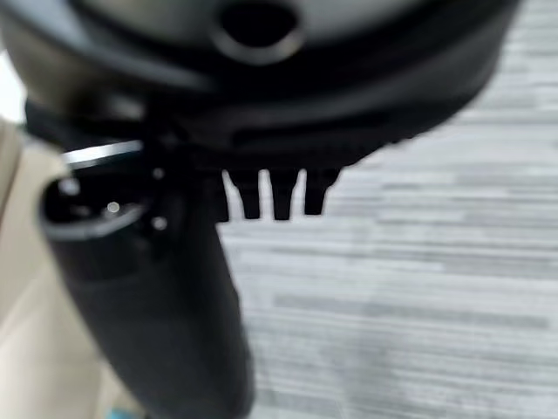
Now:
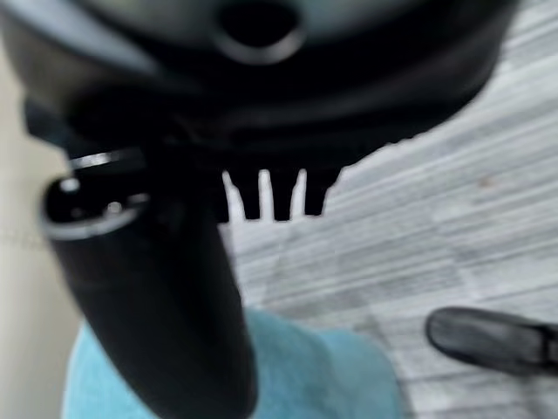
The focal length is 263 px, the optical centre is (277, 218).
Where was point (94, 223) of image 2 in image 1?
on the gripper
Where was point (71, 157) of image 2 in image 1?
on the gripper
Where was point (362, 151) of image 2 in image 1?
on the gripper
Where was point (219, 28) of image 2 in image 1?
on the gripper
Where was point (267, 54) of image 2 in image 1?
on the gripper
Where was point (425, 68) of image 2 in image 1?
on the gripper
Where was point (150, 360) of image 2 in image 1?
on the gripper
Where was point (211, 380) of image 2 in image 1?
on the gripper
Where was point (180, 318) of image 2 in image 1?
on the gripper
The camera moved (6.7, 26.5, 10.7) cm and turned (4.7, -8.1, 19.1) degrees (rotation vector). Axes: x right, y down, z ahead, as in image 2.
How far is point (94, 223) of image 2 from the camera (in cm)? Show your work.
Same point in image 1: it moves with the camera, so can't triangulate
Depth ~ 5.8 cm
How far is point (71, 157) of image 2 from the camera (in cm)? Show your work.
Same point in image 1: it moves with the camera, so can't triangulate
Depth ~ 6.1 cm
